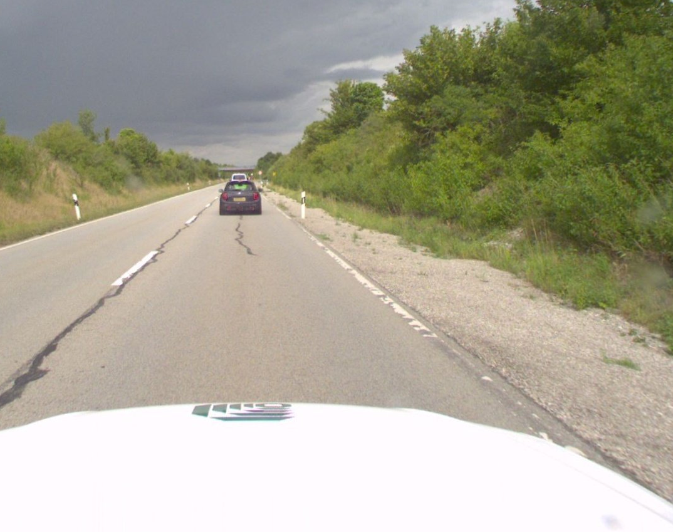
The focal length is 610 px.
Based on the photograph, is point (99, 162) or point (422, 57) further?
point (99, 162)

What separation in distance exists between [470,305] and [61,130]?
44.2m

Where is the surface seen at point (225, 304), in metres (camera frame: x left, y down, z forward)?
(1.40, 0.45, 7.44)

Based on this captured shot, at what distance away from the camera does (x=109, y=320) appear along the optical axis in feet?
20.7

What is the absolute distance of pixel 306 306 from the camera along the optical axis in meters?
7.32

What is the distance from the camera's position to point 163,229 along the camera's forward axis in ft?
57.8

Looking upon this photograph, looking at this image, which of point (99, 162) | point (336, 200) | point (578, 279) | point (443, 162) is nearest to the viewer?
point (578, 279)

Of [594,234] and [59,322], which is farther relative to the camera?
[594,234]

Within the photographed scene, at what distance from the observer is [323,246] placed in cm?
1340

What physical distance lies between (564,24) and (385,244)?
7035 millimetres

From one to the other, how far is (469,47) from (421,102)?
105 inches

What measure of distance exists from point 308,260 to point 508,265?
12.0 feet

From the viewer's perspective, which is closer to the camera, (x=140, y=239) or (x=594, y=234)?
(x=594, y=234)

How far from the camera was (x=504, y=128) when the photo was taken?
67.4 ft

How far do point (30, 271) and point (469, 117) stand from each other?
1608 cm

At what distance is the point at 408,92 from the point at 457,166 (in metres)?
7.17

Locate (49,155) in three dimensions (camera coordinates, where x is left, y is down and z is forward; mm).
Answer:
(21257, -7861, 41333)

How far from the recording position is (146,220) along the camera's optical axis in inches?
859

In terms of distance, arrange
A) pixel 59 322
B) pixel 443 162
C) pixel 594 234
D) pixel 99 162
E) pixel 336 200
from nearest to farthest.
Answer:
pixel 59 322, pixel 594 234, pixel 443 162, pixel 336 200, pixel 99 162

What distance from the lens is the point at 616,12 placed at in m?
15.8

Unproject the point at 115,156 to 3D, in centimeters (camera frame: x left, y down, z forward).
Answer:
(2089, -995, 5373)

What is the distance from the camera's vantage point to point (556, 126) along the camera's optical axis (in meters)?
16.4

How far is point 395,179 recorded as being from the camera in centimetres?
2225
